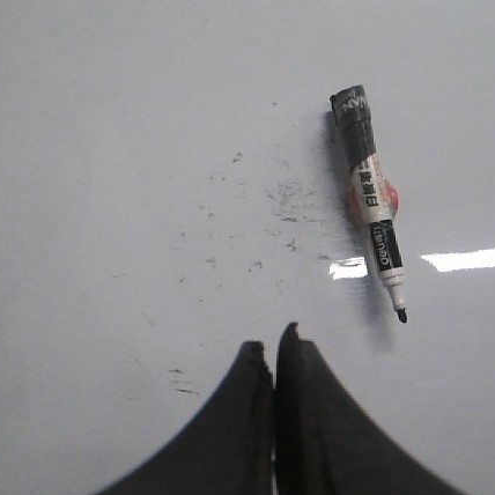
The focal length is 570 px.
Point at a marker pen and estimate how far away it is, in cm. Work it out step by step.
Position in the image: (374, 199)
Edge pixels: (339, 93), (405, 307)
Size in the image = √((405 − 339)² + (307 − 93)²) = 224 px
True size ≈ 13.1 cm
Distance = focal length × true size ÷ size in the image = 570 × 13.1 ÷ 224 = 33.3 cm
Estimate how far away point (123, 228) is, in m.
0.357
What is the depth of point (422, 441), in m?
0.333
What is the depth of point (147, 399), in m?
0.346
